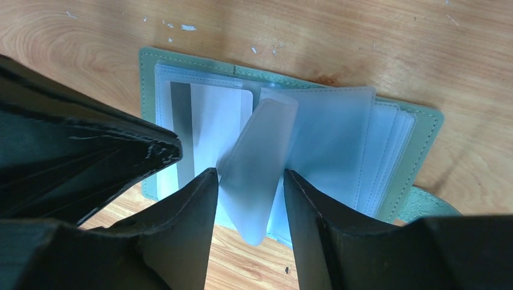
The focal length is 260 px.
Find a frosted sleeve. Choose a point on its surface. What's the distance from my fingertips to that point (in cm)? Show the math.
Where the fingertips would meet: pixel (243, 175), depth ≈ 14.9 cm
Frosted sleeve: pixel (256, 158), depth ≈ 14.1 cm
Ahead = object depth − fingertip depth = 14.1 − 14.9 = -0.8 cm
Right of the fingertips ≈ 0.8 cm
Down from the fingertips ≈ -1.0 cm
Total distance = √(ahead² + right² + down²) = √((-0.8)² + 0.8² + (-1.0)²) = 1.5 cm
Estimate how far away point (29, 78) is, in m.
0.09
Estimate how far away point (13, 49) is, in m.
0.18
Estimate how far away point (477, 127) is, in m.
0.12
